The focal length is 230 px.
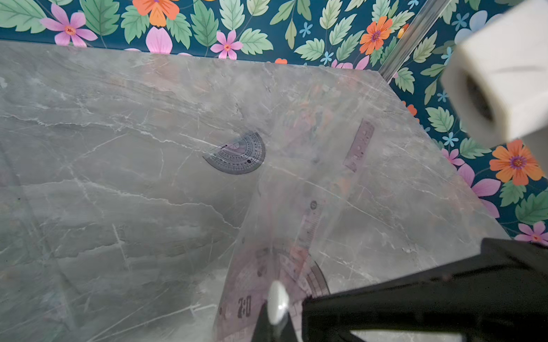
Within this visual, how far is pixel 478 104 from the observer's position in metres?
0.07

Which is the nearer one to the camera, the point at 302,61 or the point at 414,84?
the point at 302,61

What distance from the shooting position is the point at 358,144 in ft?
1.48

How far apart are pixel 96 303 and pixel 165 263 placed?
6.0 centimetres

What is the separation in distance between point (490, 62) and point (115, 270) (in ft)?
0.94

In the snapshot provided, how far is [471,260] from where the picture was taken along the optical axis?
7.4cm

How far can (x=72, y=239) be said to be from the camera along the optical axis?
0.740ft

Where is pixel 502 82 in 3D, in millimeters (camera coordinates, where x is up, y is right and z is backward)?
(21, 59, -60)

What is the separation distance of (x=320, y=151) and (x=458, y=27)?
0.46 metres

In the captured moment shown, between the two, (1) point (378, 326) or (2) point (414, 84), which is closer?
(1) point (378, 326)

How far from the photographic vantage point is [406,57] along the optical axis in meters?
0.64

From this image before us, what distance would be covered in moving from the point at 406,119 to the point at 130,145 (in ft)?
1.88

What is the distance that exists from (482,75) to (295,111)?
388 mm

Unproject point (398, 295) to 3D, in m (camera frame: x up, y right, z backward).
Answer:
(-0.039, 0.042, -0.076)

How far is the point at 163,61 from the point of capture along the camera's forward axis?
40.5cm

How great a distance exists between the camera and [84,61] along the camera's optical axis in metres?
0.35

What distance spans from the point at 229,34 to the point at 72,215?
381mm

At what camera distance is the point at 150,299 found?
218 mm

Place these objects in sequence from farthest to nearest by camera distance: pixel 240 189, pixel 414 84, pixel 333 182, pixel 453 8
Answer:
pixel 414 84, pixel 453 8, pixel 333 182, pixel 240 189

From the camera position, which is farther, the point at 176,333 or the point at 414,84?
the point at 414,84

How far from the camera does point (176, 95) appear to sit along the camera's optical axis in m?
0.37

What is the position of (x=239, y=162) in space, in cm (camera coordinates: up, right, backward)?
(1.1, -5.0, -33.8)

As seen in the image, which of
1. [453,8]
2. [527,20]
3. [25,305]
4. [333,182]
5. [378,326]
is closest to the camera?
[527,20]
